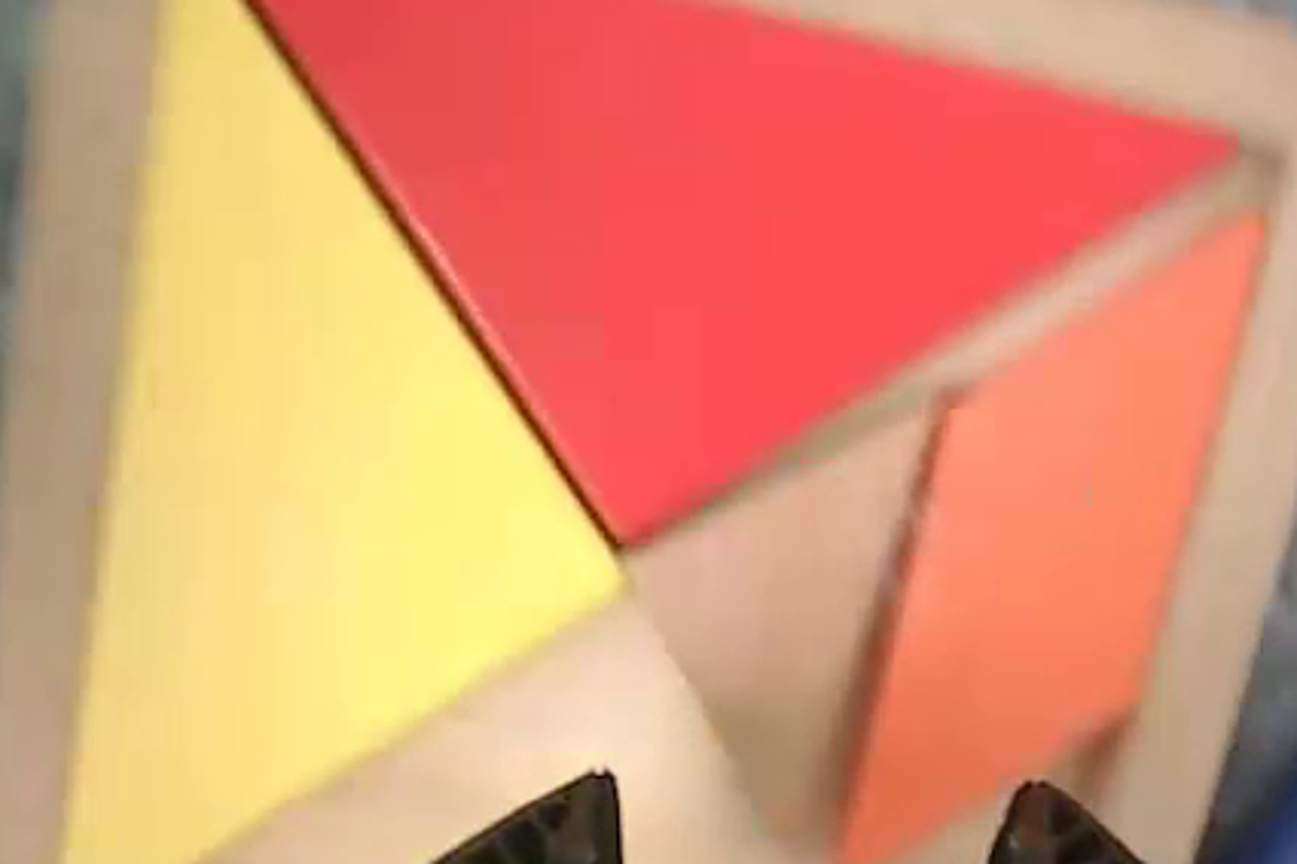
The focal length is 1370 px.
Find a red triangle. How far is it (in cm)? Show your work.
Position in the image: (706, 215)
Edge pixels: (585, 493), (713, 3)
Size in the image = sqrt((713 - 585)^2 + (493 - 3)^2) = 506 px
Actual size ≈ 4.5 cm
Distance = focal length * actual size / size in the image = 1370 * 4.5 / 506 = 12.2 cm
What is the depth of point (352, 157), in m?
0.125
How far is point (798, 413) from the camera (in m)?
0.129
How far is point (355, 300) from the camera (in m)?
0.125
